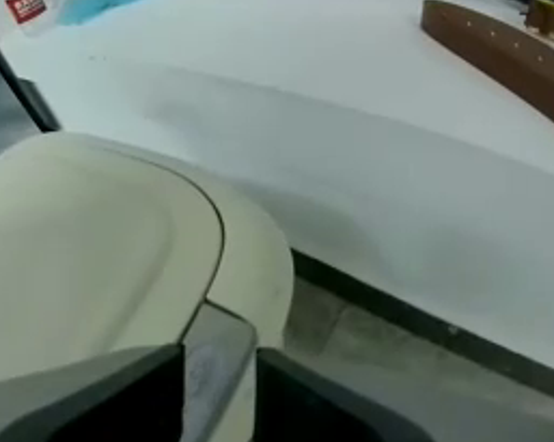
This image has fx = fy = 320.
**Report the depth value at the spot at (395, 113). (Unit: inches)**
8.2 in from the camera.

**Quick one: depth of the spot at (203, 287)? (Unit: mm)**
That's 143 mm.

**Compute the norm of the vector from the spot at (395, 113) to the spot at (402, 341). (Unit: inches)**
~15.9 in

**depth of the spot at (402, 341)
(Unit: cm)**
It's roughly 49.6 cm from the lens.

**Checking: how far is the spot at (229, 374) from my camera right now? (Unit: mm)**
Estimated at 127 mm.

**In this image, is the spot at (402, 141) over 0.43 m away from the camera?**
no

